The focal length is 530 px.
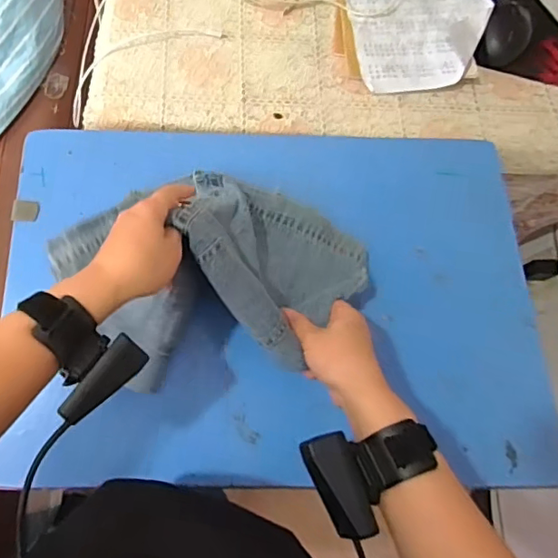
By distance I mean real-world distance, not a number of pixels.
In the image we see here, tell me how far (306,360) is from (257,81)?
405mm

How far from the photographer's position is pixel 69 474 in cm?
53.9

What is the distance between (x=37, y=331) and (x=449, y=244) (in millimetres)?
484

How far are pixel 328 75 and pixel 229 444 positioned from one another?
0.491 m

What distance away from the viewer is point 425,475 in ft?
1.397

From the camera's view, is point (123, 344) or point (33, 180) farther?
point (33, 180)

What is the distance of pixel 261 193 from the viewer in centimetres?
62.0

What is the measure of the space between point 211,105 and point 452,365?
0.424m

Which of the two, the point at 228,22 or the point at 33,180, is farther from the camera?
the point at 228,22

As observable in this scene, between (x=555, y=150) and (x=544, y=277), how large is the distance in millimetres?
403

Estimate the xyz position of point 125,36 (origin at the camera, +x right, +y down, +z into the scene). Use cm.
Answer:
(-21.3, -33.9, 67.2)

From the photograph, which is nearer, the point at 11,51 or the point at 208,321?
the point at 208,321

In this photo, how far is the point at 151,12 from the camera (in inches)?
27.08

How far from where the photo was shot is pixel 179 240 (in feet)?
1.381

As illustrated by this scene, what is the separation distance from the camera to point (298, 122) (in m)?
0.695

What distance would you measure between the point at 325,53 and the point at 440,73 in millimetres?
158

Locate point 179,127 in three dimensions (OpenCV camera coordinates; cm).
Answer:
(-13.3, -20.2, 66.7)

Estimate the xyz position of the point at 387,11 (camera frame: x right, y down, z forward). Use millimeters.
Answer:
(158, -393, 756)

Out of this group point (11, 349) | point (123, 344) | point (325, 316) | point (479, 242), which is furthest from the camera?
point (479, 242)

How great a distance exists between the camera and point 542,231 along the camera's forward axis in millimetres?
1100

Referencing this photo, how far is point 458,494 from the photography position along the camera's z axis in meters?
0.417

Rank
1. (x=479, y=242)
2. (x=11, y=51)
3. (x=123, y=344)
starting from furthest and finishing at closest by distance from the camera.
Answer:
(x=11, y=51) → (x=479, y=242) → (x=123, y=344)

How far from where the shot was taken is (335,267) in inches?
23.34
